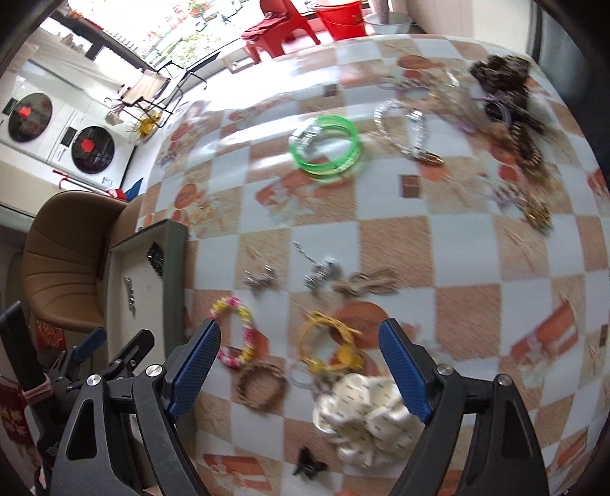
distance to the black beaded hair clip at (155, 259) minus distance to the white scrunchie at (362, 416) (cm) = 15.7
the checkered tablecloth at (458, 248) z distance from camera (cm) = 16.9
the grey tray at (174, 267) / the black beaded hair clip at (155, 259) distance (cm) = 6.3
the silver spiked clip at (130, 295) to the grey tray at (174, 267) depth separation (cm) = 5.6
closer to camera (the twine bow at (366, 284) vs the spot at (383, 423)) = spot at (383, 423)
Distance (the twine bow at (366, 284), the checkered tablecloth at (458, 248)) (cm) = 8.9
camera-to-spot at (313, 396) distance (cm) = 19.0
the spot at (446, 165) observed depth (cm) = 18.4
